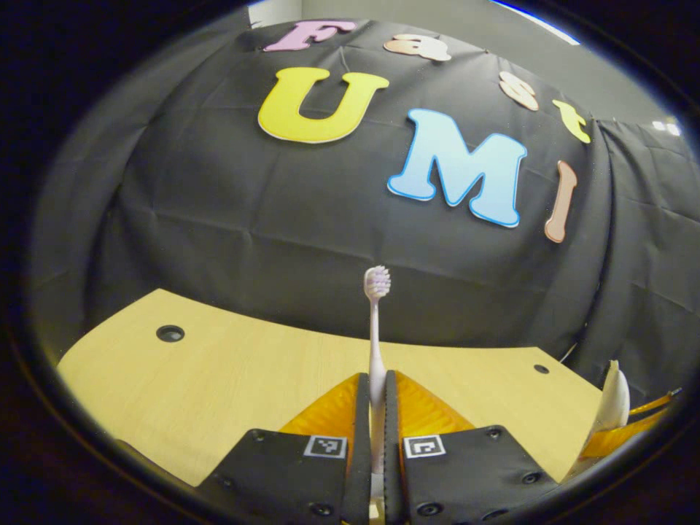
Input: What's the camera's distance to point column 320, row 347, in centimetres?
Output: 45.8 centimetres
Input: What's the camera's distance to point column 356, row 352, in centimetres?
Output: 46.3 centimetres
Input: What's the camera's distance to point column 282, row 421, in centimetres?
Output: 23.7 centimetres
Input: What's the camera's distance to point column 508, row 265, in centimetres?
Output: 56.2 centimetres
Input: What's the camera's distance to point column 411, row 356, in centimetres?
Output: 47.9 centimetres
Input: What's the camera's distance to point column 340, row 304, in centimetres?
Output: 58.4 centimetres
